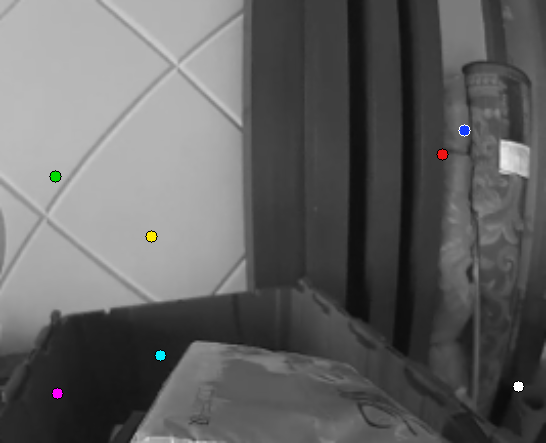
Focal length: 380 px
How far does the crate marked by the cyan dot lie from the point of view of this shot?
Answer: 21.1 inches
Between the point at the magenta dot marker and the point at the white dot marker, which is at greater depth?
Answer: the point at the white dot marker
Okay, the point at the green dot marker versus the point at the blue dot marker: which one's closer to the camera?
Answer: the point at the green dot marker
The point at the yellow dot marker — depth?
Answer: 30.8 inches
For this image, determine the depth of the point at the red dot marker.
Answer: 33.9 inches
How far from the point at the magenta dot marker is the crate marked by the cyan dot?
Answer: 7.3 inches
